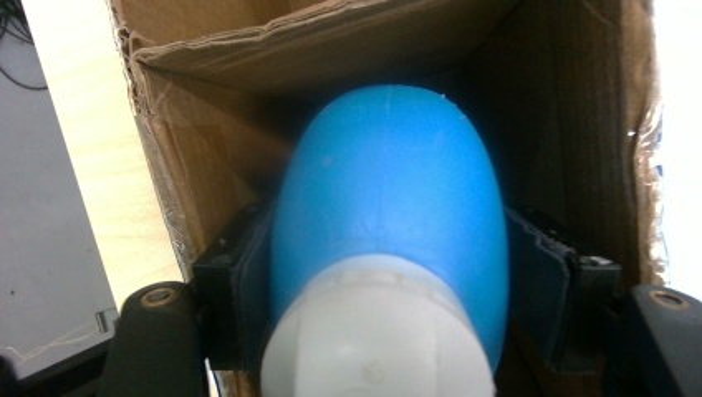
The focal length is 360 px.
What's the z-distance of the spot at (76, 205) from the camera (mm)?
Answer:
about 1031 millimeters
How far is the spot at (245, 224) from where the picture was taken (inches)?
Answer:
about 3.3 inches
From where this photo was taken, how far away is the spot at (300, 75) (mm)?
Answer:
about 100 millimeters
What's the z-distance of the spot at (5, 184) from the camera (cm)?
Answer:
about 105.8 centimeters
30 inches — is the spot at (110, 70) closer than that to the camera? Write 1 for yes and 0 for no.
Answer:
1
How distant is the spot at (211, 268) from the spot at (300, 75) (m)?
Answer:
about 0.060 meters
